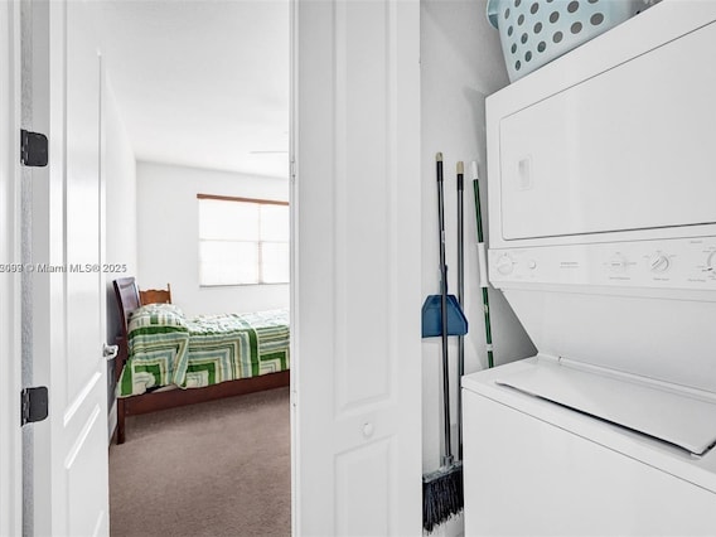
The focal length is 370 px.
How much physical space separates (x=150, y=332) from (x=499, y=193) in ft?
9.18

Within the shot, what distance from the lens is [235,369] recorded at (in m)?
3.25

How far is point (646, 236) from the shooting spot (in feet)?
3.18

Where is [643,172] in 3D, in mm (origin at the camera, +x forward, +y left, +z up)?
(967, -770, 260)

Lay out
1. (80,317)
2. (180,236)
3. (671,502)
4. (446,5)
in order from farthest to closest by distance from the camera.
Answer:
1. (180,236)
2. (446,5)
3. (80,317)
4. (671,502)

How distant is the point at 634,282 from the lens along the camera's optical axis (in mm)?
989

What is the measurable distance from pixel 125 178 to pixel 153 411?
7.48 ft

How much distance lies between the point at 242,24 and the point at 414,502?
244 cm

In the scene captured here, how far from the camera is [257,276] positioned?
592cm

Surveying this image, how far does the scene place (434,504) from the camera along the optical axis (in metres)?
1.38

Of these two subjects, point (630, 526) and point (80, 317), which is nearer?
point (630, 526)

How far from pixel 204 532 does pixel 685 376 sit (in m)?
2.13

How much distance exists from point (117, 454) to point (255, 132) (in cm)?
301

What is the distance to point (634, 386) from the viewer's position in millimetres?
1111

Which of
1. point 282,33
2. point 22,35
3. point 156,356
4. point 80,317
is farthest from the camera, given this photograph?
point 156,356

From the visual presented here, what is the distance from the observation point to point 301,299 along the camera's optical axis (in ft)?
3.53

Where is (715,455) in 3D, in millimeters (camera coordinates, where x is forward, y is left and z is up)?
(745, -746, -390)

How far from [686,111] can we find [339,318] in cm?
105

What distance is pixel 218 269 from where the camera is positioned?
5.57 m

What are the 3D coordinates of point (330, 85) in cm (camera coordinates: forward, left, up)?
(111, 8, 55)

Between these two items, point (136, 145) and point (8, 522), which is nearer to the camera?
point (8, 522)

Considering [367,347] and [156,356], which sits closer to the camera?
[367,347]

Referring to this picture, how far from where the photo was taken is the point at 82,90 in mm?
1191
